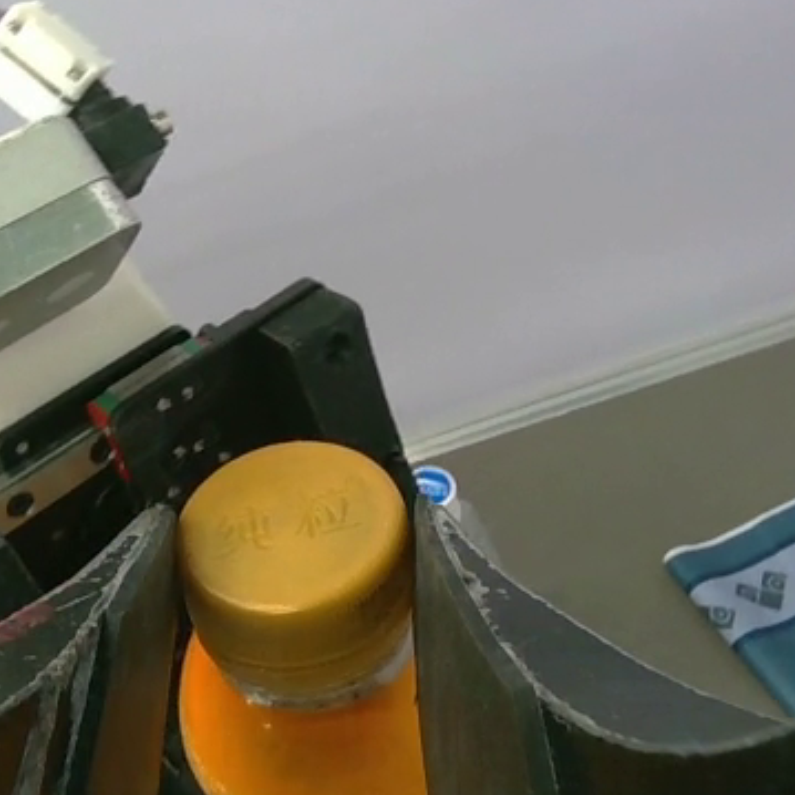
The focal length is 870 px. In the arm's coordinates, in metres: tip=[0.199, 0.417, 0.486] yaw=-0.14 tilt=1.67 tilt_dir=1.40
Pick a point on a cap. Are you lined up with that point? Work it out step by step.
Cap: at (297, 574)
Spot straight below the gripper: (296, 523)
Gap right in the picture ≈ 0.002 m
Gap up in the picture ≈ -0.016 m
Picture right, in the arm's axes = (cos(yaw), sin(yaw)) = (cos(-0.14), sin(-0.14)) = (0.990, -0.140)
Picture up, in the arm's axes = (-sin(yaw), cos(yaw)) = (0.140, 0.990)
Move = gap right × picture right + gap up × picture up = 0.002 × (0.990, -0.140) + (-0.016) × (0.140, 0.990) = (0.000, -0.016) m
Goal = tip + move = (0.199, 0.417) + (0.000, -0.016) = (0.199, 0.401) m
Distance to move = √(0.000² + (-0.016)²) = 0.016 m
Lined up (within 0.02 m)? 0.016 < 0.02, so yes
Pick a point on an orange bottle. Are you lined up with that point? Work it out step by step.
Orange bottle: at (302, 742)
Spot straight below the gripper: (296, 523)
Gap right in the picture ≈ -0.006 m
Gap up in the picture ≈ -0.027 m
Picture right, in the arm's axes = (cos(yaw), sin(yaw)) = (cos(-0.14), sin(-0.14)) = (0.990, -0.140)
Picture up, in the arm's axes = (-sin(yaw), cos(yaw)) = (0.140, 0.990)
Move = gap right × picture right + gap up × picture up = -0.006 × (0.990, -0.140) + (-0.027) × (0.140, 0.990) = (-0.010, -0.026) m
Goal = tip + move = (0.199, 0.417) + (-0.010, -0.026) = (0.189, 0.391) m
Distance to move = √((-0.010)² + (-0.026)²) = 0.028 m
Lined up (within 0.02 m)? 0.028 ≥ 0.02, so no
